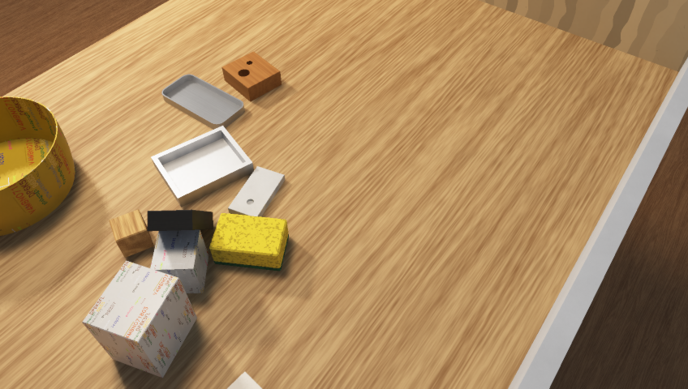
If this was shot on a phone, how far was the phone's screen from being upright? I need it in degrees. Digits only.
51

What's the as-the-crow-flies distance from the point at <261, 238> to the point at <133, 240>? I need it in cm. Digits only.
16.6

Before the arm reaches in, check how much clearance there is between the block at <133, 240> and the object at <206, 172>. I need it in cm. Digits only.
5.2

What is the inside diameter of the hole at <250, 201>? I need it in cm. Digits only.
1.0

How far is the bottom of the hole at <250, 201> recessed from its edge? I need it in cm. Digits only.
0.4

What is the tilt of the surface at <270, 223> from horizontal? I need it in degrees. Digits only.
1

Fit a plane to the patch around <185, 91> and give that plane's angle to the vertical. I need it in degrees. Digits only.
90

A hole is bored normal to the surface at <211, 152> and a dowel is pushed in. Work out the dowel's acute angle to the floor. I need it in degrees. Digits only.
90

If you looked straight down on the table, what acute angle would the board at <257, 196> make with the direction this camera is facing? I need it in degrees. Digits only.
22

